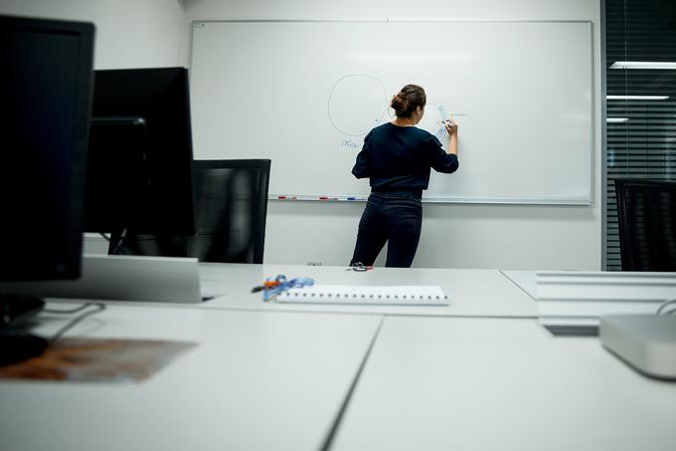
How far is the computer monitor at (140, 153) from where the picture was taken? Answer: It's about 1.07 m away.
Give me the depth of the whiteboard at (357, 89). Answer: That's 2.88 m.
How long is the whiteboard at (357, 89) at its longest point? Answer: Roughly 2.31 m at its longest.
